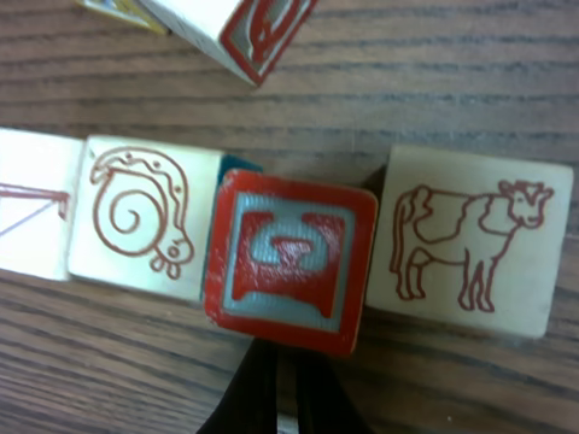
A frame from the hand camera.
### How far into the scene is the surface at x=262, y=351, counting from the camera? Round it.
8 centimeters

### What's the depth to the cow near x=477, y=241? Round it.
7 centimeters

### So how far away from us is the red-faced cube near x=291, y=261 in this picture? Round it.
7 centimeters

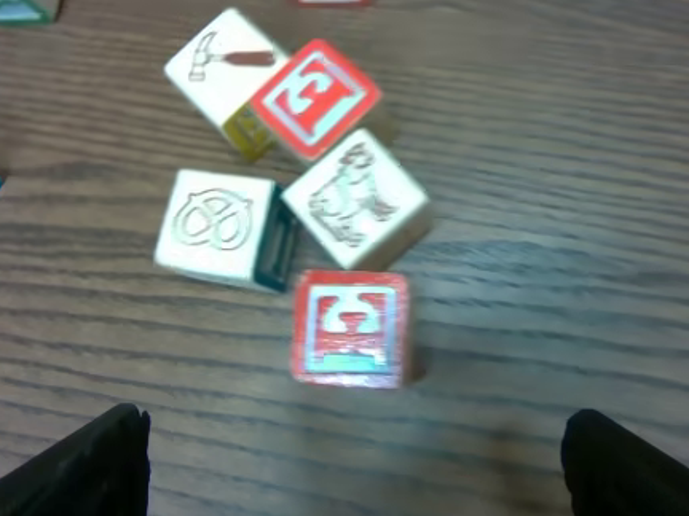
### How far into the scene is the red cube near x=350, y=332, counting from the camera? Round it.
13 centimeters

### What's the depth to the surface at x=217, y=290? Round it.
18 centimeters

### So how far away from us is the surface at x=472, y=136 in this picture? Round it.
17 centimeters

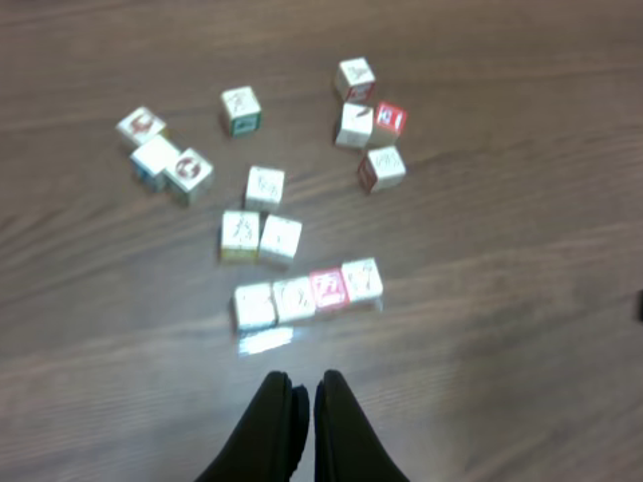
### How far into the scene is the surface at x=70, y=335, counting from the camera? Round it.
32 centimeters

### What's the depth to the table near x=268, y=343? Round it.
36 centimeters

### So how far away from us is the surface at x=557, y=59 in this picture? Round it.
58 centimeters

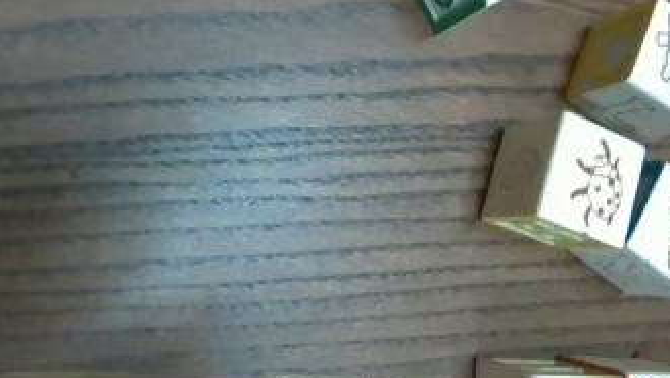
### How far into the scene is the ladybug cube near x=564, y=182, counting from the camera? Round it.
18 centimeters

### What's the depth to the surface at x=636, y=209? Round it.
19 centimeters

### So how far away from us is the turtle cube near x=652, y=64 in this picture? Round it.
19 centimeters

